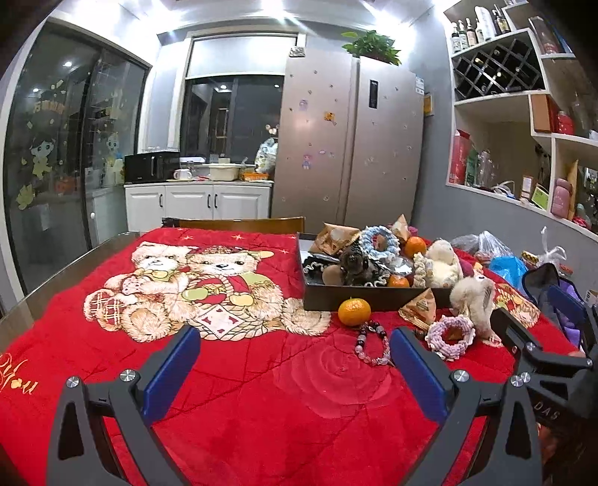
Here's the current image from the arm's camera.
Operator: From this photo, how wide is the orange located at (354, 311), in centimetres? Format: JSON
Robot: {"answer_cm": 4.0}
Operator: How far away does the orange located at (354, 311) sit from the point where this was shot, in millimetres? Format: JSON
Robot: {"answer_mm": 262}
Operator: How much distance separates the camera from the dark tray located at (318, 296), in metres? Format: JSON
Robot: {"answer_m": 0.289}
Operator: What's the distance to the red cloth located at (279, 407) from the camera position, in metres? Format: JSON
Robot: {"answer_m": 0.160}
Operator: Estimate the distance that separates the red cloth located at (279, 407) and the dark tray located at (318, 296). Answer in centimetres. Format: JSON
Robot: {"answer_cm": 15.5}
